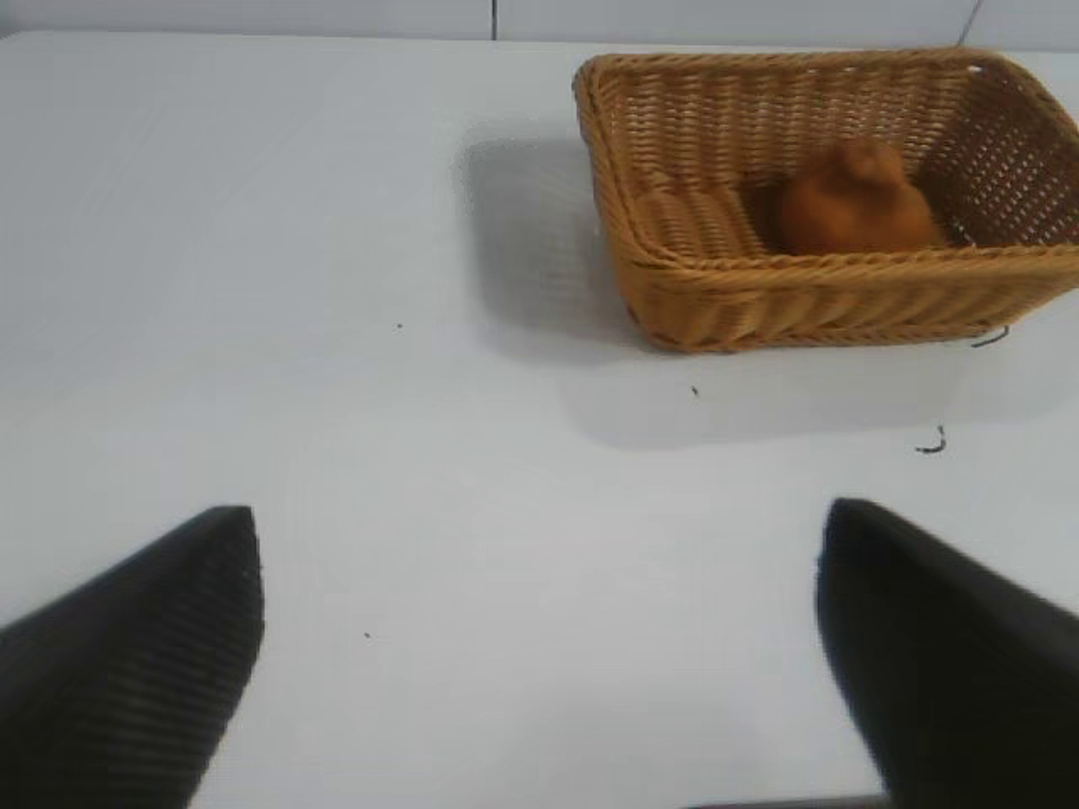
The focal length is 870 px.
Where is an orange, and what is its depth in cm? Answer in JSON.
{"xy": [857, 199], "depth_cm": 47.8}
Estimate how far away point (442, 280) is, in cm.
51.0
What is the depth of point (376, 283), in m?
0.50
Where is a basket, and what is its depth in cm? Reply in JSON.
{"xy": [794, 304], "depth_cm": 43.1}
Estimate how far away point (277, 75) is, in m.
0.63
